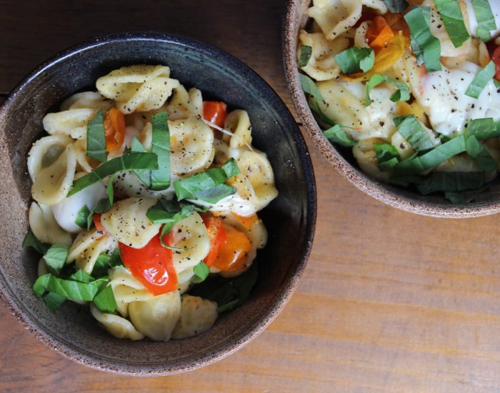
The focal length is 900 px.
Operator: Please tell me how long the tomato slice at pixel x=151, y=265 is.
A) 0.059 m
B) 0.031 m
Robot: B
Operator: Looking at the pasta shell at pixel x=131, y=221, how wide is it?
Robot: 0.020 m
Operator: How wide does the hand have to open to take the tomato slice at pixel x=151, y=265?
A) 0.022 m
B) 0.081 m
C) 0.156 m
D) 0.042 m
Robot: A
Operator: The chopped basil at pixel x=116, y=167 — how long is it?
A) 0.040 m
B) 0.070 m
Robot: A
